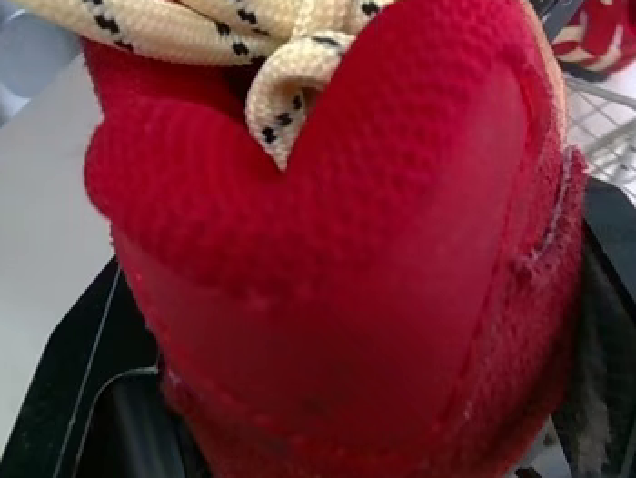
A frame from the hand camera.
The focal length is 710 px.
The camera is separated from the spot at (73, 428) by 6.5cm.
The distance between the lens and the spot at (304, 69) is 6.2cm.
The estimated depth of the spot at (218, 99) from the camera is 6.9cm.
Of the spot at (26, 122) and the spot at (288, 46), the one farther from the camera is the spot at (26, 122).
